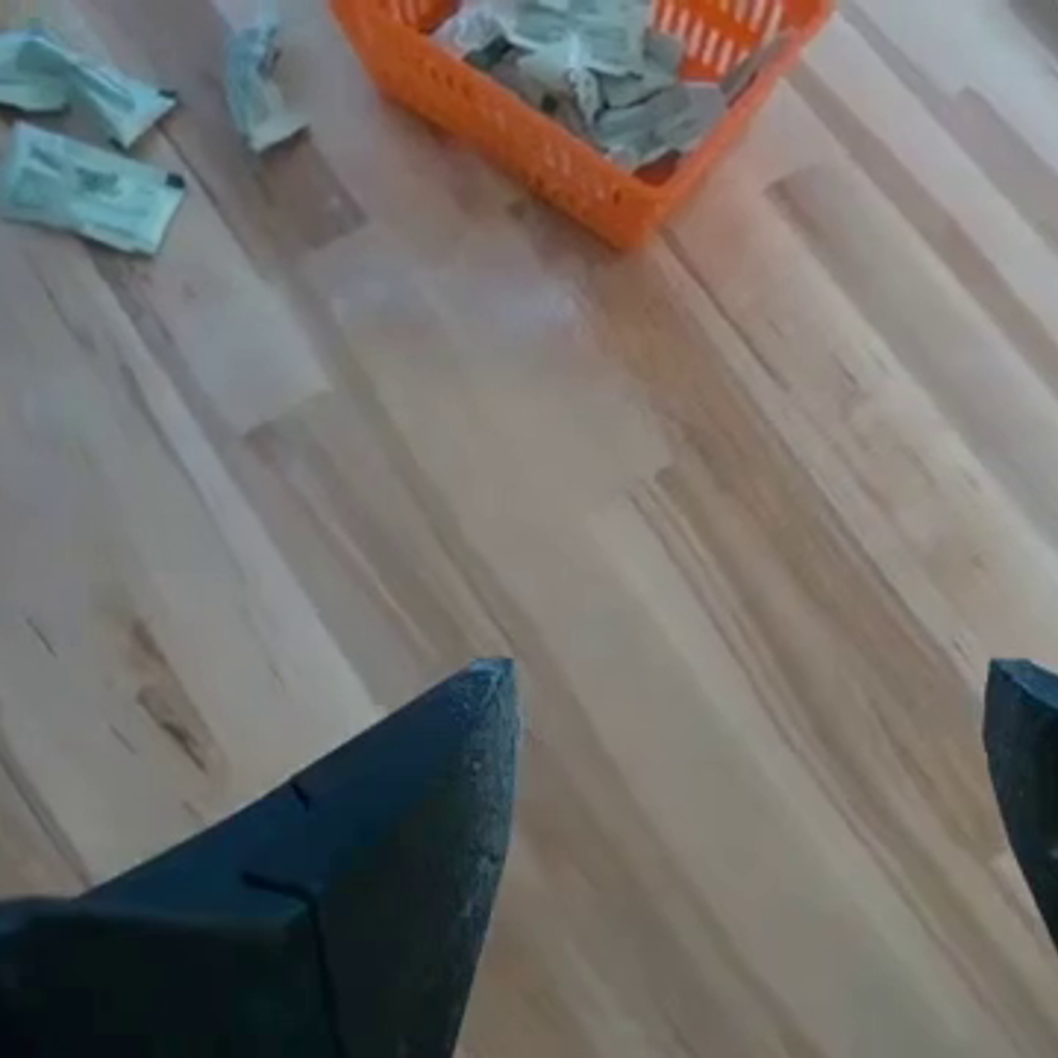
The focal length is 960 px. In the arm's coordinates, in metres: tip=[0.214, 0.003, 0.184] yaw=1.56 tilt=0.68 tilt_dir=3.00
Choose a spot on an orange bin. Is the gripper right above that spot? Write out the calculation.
Orange bin: pixel (427, 77)
Going straight down, the gripper lands at: (636, 790)
Error right in the image ~ -0.077 m
Error up in the image ~ 0.233 m
Image right, in the arm's axes = (cos(yaw), sin(yaw)) = (cos(1.56), sin(1.56)) = (0.011, 1.000)
Image up, in the arm's axes = (-sin(yaw), cos(yaw)) = (-1.000, 0.011)
Move = error right * image right + error up * image up = -0.077 * (0.011, 1.000) + 0.233 * (-1.000, 0.011) = (-0.234, -0.074) m
Goal = tip + move = (0.214, 0.003) + (-0.234, -0.074) = (-0.020, -0.071) m
Length of the move = sqrt((-0.234)**2 + (-0.074)**2) = 0.245 m
Lined up (within 0.02 m)? 0.245 >= 0.02, so no
